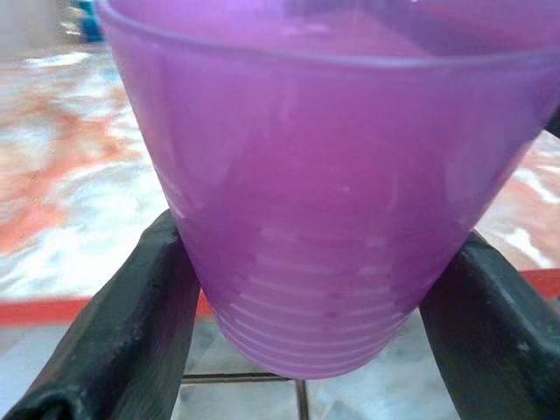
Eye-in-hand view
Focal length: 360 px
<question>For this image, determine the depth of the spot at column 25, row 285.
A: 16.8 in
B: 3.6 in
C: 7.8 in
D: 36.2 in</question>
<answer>C: 7.8 in</answer>
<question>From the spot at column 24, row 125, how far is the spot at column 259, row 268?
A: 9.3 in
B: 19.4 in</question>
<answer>B: 19.4 in</answer>
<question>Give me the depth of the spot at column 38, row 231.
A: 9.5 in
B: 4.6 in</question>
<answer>A: 9.5 in</answer>
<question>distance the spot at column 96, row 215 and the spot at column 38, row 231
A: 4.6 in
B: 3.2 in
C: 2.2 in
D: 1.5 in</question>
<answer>D: 1.5 in</answer>
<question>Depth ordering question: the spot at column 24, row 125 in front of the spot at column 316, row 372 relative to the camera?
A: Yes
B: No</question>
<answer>B: No</answer>
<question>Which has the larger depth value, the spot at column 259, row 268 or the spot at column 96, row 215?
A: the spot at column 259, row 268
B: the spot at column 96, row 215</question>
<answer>B: the spot at column 96, row 215</answer>
